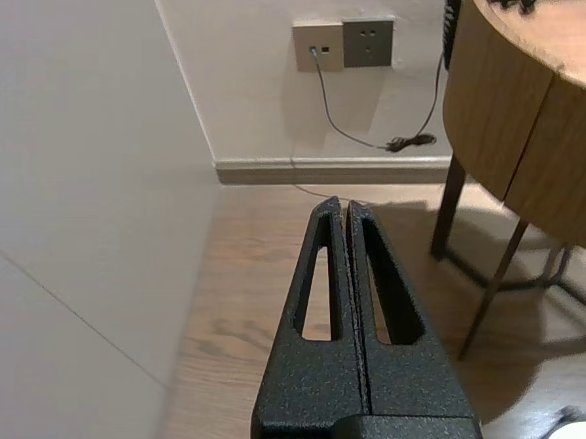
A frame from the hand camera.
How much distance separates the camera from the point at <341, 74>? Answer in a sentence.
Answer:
The point at <341, 74> lies at roughly 96.6 centimetres from the camera.
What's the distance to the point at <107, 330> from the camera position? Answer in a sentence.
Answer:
The z-distance from the camera to the point at <107, 330> is 53.6 centimetres.
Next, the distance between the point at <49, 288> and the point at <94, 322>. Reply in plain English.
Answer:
Straight-line distance, the point at <49, 288> to the point at <94, 322>: 10.1 centimetres.
